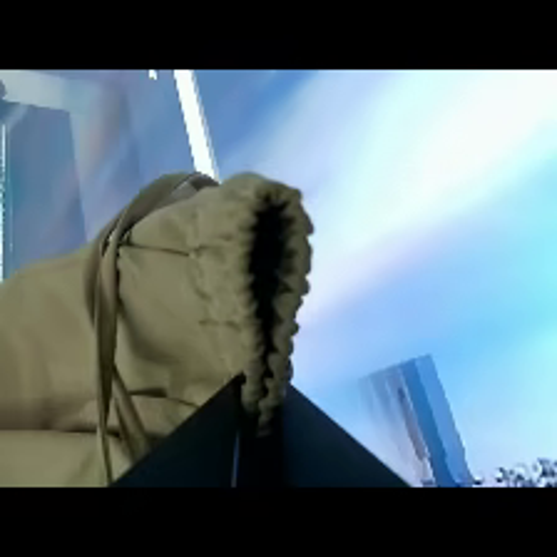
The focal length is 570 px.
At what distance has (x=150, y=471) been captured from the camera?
107mm

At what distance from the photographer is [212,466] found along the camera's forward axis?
110 mm

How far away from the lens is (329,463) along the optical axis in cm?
11.1
